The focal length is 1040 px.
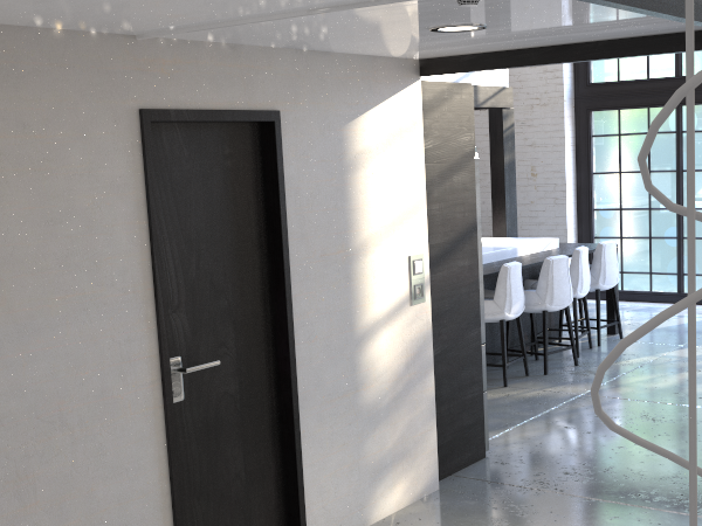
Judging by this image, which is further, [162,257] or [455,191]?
[455,191]

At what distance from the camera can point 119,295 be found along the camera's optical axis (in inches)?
153

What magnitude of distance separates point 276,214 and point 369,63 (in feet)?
3.17

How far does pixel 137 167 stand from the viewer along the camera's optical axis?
3.94 metres

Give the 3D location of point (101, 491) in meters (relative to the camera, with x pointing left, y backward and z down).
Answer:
(0.90, -3.83, 0.83)

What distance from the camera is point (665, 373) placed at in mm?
7994

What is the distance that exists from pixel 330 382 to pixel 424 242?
3.26ft

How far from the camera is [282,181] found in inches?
178

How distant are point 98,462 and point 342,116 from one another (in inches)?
76.7

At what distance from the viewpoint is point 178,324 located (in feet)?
13.7

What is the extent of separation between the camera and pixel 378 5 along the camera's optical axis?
323 cm

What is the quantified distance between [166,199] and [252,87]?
2.08ft

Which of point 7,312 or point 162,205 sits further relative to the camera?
point 162,205

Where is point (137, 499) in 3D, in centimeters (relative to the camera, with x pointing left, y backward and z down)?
(80, -397, 90)

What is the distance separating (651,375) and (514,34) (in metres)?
4.39

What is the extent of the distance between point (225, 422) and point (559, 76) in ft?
27.5

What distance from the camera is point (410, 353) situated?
533 centimetres

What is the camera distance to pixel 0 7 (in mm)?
3148

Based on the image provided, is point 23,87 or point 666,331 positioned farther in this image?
point 666,331

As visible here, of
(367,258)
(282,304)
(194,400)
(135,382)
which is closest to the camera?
(135,382)

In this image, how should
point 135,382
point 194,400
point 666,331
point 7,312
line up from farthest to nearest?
point 666,331
point 194,400
point 135,382
point 7,312

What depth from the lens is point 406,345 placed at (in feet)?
17.4

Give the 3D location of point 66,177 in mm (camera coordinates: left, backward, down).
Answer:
(980, -3701, -295)
